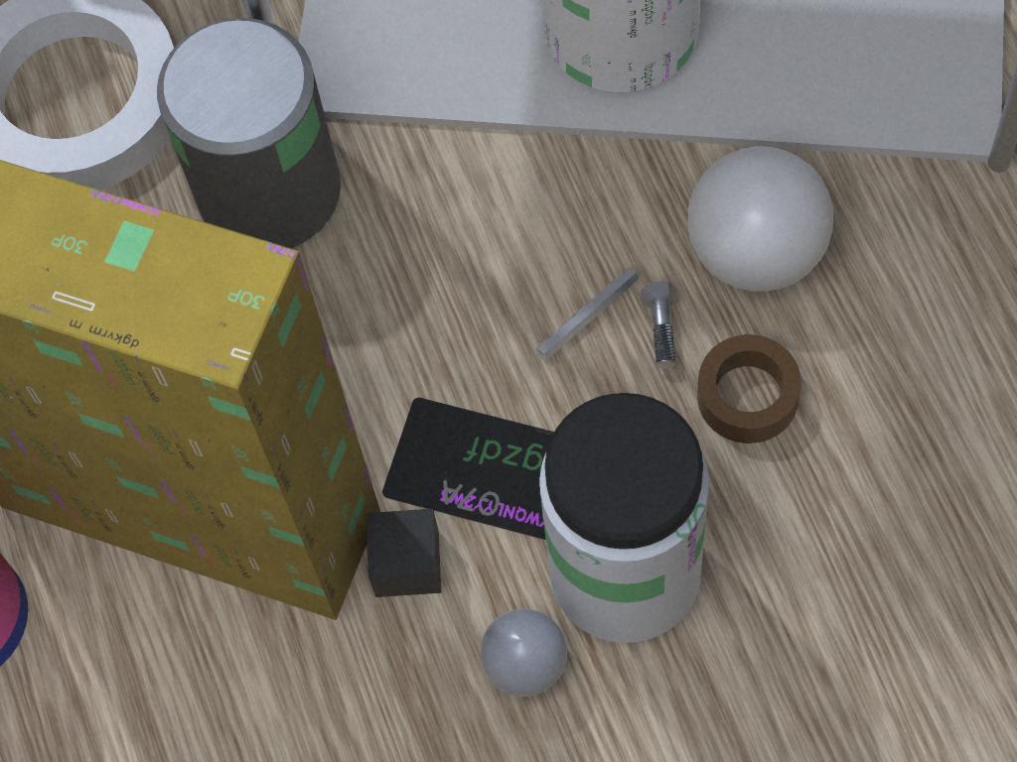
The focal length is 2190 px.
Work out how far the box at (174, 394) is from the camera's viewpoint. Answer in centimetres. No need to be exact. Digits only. 81
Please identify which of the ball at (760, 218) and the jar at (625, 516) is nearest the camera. jar
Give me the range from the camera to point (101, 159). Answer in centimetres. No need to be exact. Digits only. 111
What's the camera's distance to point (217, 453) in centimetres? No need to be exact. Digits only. 85
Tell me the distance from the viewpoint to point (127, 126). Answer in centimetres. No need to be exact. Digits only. 111
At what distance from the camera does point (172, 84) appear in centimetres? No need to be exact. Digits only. 102
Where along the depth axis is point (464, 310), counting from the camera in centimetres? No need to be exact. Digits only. 109
